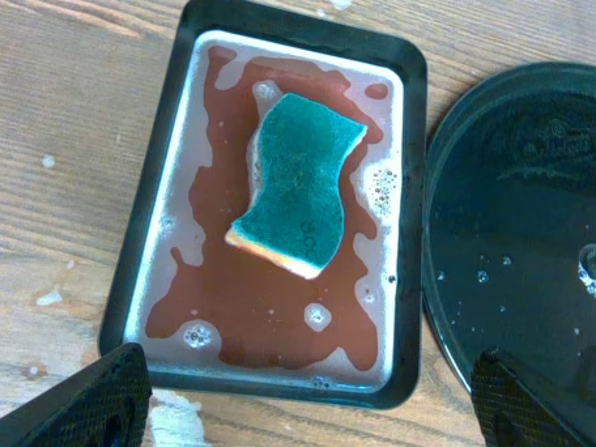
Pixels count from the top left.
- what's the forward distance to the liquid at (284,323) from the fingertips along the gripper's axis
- The liquid at (284,323) is 14.8 cm ahead.
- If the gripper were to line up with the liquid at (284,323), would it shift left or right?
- Going by the photo, left.
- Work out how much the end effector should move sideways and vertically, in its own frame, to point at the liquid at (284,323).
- You'd move 1.8 cm left and 11.2 cm down.
